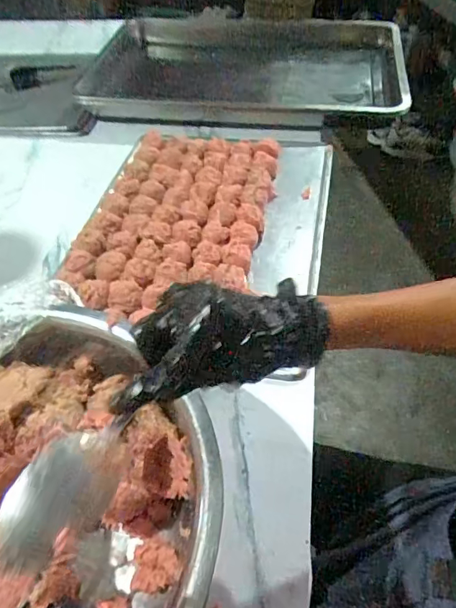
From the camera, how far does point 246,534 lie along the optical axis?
39.5 centimetres

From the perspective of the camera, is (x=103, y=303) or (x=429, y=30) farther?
(x=429, y=30)

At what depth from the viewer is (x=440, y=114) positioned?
68.08 inches

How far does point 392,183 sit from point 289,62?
0.507 m

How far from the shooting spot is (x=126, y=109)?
841mm

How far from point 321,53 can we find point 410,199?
1.834 ft

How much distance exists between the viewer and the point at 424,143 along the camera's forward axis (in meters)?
1.884

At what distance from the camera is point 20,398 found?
0.368 m

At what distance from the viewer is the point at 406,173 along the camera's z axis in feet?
4.345

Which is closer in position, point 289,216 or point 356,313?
point 356,313

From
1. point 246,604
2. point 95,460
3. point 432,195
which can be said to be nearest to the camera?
point 95,460

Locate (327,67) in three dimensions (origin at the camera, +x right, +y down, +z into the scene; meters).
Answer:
(0.215, -0.513, 1.027)

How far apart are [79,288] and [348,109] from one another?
0.519 metres

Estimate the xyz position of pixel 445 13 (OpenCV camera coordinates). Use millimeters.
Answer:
(610, -814, 1327)

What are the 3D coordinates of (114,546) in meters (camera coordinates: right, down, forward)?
(-0.094, 0.201, 0.392)

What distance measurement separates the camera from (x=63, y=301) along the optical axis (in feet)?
1.414

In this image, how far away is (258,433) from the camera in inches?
17.70

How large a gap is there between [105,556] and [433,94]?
5.638 feet

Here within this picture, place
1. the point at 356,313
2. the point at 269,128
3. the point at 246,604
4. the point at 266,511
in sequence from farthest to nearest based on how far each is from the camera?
the point at 269,128, the point at 266,511, the point at 246,604, the point at 356,313

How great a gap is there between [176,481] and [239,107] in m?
0.622

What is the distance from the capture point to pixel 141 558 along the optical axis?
0.365 metres

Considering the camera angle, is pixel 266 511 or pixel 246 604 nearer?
pixel 246 604

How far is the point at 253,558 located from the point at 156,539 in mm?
80
